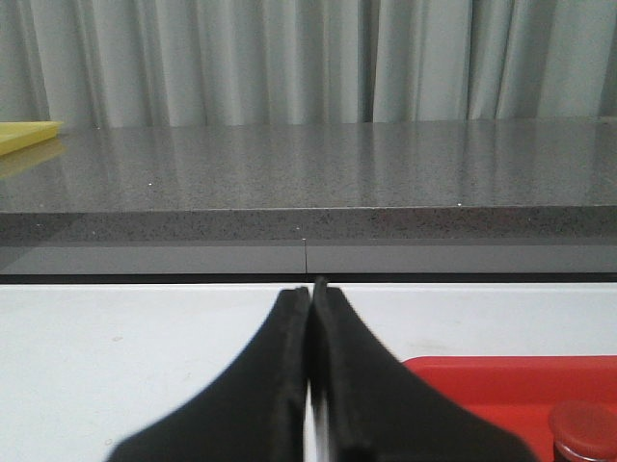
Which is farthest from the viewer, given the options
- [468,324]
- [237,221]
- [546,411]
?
[237,221]

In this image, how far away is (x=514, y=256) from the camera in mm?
556

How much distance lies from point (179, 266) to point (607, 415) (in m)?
0.47

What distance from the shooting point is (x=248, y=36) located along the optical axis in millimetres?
1083

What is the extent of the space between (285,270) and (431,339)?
0.662 feet

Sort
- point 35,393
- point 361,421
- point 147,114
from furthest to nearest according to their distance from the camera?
point 147,114 → point 35,393 → point 361,421

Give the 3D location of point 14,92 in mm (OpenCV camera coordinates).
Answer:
(-711, -282, 1151)

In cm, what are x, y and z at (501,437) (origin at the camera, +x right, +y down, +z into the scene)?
(2.4, 2.9, 6.1)

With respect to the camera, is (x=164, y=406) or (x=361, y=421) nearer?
(x=361, y=421)

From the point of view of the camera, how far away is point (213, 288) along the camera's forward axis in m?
0.58

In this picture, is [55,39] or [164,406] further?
[55,39]

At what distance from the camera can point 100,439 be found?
359 mm

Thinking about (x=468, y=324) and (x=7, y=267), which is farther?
(x=7, y=267)

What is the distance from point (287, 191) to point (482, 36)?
2.268ft

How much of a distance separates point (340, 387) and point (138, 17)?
3.952 feet

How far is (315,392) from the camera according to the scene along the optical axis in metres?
0.10

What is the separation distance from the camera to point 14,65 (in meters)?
1.14

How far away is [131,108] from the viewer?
1158mm

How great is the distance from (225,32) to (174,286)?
0.69 m

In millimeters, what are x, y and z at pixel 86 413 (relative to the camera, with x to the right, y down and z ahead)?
(-181, 165, 386)

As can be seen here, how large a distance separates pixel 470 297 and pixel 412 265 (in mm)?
77

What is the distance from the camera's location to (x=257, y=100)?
3.741ft

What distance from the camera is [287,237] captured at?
1.833ft
